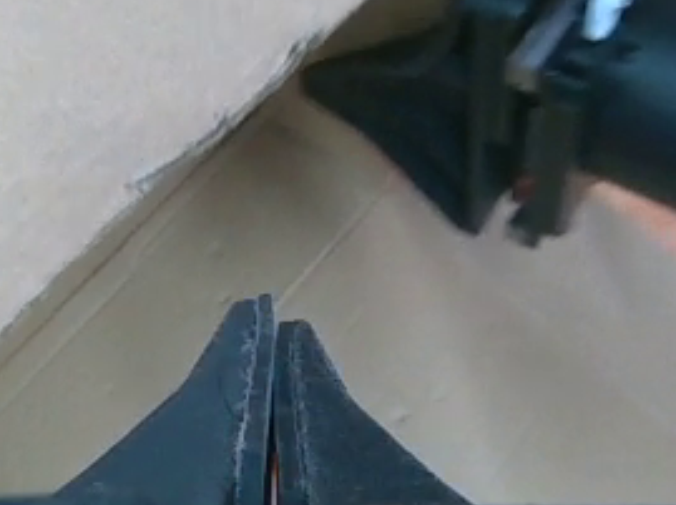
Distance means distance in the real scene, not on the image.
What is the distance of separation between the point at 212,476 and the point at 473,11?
0.514 feet

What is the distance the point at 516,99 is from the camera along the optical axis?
0.779ft

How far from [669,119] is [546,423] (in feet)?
0.551

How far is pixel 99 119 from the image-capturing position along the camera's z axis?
175 millimetres

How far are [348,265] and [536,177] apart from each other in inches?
5.09

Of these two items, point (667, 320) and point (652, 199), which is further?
point (667, 320)

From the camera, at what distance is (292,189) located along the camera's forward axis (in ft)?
1.241

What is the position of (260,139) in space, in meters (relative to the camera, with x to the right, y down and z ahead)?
(-0.031, -0.045, 0.383)

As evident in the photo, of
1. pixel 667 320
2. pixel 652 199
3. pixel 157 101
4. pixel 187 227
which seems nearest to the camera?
pixel 157 101

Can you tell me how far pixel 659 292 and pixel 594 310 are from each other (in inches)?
1.18

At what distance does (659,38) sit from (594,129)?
0.084ft

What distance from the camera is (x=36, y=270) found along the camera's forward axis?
0.533 feet

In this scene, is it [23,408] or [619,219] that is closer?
[23,408]

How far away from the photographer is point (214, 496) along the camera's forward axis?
81 mm

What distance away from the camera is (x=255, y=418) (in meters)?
0.101

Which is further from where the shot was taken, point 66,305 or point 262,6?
point 66,305

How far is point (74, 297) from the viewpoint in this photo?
34.8cm

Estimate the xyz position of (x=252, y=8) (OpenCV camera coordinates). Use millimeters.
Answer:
(-17, -47, 188)

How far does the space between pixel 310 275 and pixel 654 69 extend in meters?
0.172

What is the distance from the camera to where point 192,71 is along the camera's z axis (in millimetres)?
181

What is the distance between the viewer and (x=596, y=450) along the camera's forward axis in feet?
1.206

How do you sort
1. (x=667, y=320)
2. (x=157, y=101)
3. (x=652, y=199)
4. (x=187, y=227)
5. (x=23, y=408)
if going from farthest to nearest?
(x=667, y=320) > (x=187, y=227) > (x=23, y=408) > (x=652, y=199) > (x=157, y=101)

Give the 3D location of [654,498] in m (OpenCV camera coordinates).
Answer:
(0.114, 0.089, 0.366)
